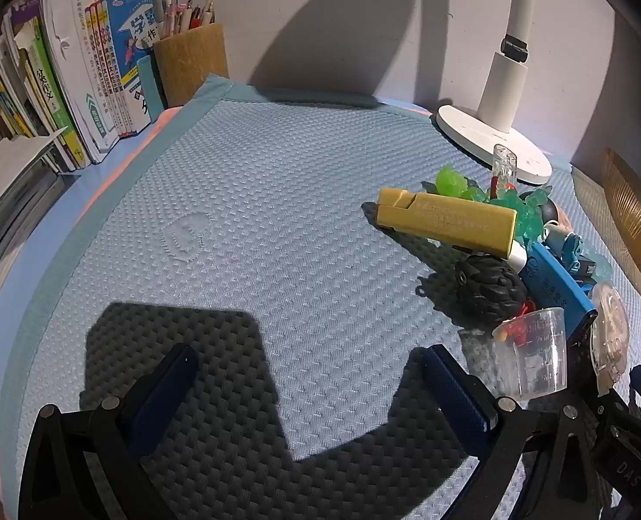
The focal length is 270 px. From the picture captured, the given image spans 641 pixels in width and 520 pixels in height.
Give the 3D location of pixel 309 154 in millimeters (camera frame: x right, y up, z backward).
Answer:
(-8, 82, -197)

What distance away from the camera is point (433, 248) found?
0.147 meters

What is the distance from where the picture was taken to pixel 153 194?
16.7 cm

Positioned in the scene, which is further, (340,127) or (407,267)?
(340,127)

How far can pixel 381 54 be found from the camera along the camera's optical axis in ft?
0.914

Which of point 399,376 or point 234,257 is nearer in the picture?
point 399,376

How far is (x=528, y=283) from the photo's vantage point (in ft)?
0.387

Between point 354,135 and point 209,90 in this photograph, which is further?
point 209,90

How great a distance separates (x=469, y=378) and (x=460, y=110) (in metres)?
0.334

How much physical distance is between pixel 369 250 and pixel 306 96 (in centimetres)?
23.6

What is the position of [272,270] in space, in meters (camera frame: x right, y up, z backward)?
(-0.024, -0.005, -0.133)

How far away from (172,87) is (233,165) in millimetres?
217

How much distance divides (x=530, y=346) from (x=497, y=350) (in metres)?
0.026

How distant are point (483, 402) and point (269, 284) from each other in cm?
10.5

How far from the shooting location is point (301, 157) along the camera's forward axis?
0.637 ft

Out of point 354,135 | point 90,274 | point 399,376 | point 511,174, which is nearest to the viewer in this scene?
point 399,376

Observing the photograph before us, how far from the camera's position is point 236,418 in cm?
9.0

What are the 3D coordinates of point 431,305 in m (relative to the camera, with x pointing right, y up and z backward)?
(0.056, -0.022, -0.124)

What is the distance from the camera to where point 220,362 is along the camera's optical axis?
0.338 feet

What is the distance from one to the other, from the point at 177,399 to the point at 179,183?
0.153 metres

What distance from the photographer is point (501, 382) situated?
0.324ft

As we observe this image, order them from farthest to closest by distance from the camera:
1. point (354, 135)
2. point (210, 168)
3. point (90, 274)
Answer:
point (354, 135) > point (210, 168) > point (90, 274)

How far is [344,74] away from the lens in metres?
0.312
